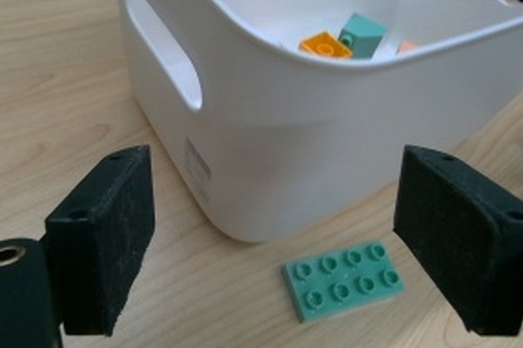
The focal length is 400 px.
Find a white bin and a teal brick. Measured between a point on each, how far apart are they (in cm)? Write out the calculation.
White bin: pixel (287, 124), depth ~ 13.5 cm
Teal brick: pixel (348, 277), depth ~ 22.2 cm
Difference in the image plane ~ 9.2 cm
Depth difference = 22.2 - 13.5 = 8.7 cm
Straight-line distance = sqrt(difference in the image plane**2 + depth difference**2) = sqrt(9.2**2 + 8.7**2) = 12.7 cm
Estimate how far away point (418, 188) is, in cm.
9.2
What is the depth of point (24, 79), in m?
0.285
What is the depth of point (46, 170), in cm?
24.4
